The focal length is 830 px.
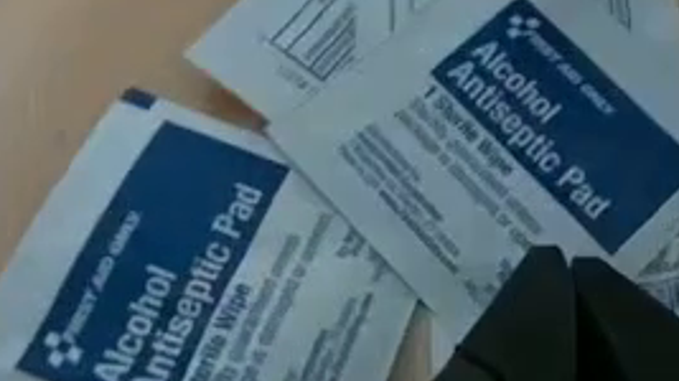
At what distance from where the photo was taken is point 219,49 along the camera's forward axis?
0.130 m

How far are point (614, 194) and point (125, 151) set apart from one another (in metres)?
0.069

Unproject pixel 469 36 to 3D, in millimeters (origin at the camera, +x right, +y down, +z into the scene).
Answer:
(20, -24, 126)

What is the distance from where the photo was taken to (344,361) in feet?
0.355

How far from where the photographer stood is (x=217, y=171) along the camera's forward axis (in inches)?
4.76

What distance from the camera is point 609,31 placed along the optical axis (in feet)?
0.406

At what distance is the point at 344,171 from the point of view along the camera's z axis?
4.68 inches

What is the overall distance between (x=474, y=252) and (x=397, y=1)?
4.4 centimetres

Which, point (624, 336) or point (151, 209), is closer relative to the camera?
point (624, 336)

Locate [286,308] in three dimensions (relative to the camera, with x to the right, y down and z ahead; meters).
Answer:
(-0.006, 0.015, 0.112)

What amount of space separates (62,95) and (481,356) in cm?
8.1

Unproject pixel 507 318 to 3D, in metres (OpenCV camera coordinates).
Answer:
(0.017, 0.013, 0.084)

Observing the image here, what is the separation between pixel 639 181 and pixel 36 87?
89 millimetres

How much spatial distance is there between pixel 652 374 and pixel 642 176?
5.0 cm

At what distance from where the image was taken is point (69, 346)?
4.44 inches

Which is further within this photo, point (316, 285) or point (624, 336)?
point (316, 285)

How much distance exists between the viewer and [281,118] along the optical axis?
124mm

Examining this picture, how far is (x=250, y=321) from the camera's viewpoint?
0.112 meters

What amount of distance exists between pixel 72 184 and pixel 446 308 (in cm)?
5.4

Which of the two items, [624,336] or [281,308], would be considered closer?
[624,336]

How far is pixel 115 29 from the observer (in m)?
0.133
